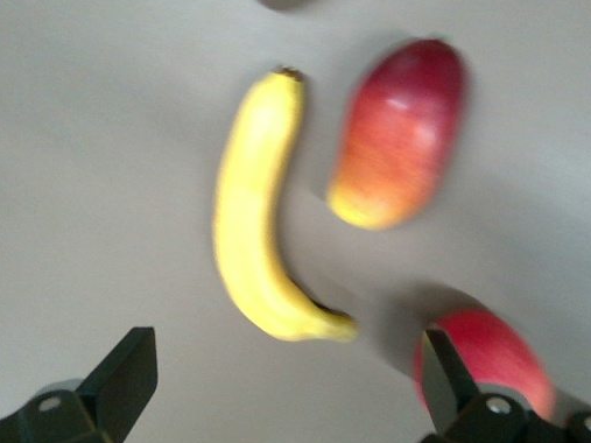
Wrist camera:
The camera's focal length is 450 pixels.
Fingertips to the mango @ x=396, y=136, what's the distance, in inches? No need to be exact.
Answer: Distance is 5 in.
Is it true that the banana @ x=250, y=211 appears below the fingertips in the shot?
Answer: No.
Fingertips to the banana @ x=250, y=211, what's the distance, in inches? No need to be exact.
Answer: Distance is 5 in.
